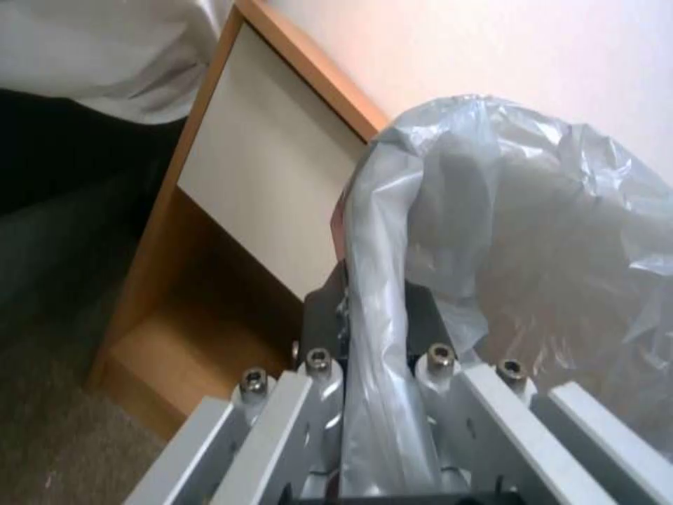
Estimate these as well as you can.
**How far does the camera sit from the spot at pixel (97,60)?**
0.268 meters

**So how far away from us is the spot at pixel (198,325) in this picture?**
0.558 meters

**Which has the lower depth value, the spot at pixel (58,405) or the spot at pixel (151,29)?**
The spot at pixel (151,29)

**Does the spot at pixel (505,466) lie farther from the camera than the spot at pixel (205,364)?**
No

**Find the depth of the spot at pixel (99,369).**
0.442 meters

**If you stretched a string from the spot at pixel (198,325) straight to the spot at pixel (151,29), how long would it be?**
0.348 meters

